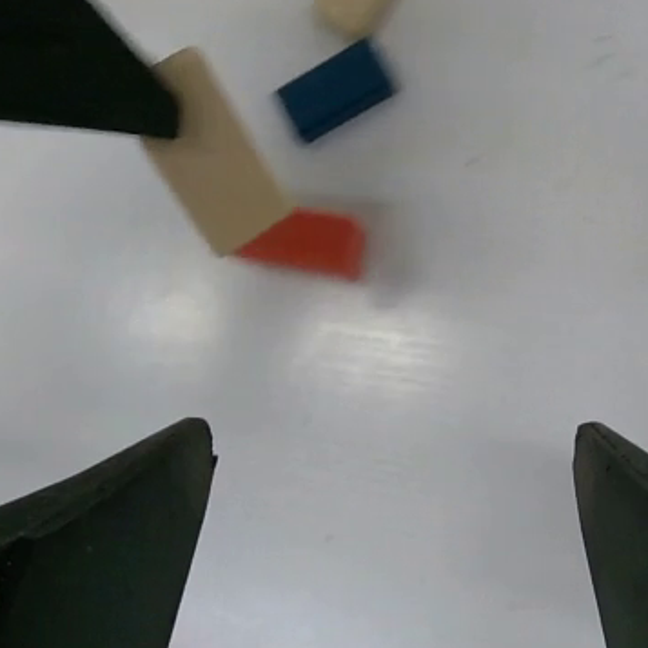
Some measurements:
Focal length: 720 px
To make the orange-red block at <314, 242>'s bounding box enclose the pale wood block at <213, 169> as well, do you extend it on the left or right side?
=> left
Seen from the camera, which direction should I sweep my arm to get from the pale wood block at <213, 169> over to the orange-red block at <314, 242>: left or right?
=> right
